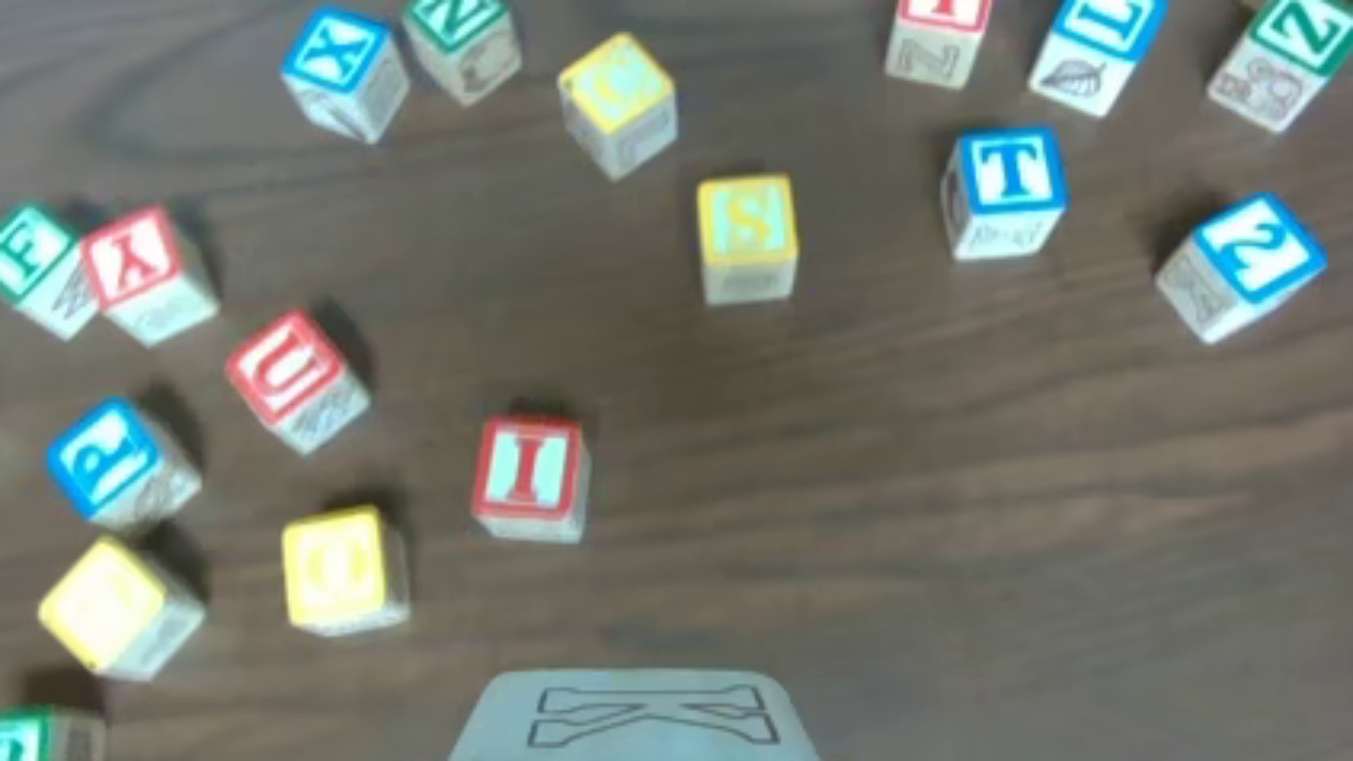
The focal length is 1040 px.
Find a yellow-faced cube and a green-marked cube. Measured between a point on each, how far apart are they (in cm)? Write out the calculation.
Yellow-faced cube: pixel (123, 615), depth ≈ 31.4 cm
Green-marked cube: pixel (30, 749), depth ≈ 30.4 cm
Difference in the image plane ≈ 4.5 cm
Depth difference = 31.4 - 30.4 = 1.0 cm
Distance = √(difference in the image plane² + depth difference²) = √(4.5² + 1.0²) = 4.6 cm
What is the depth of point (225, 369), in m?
0.37
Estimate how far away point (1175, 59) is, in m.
0.37
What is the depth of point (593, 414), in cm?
35.1
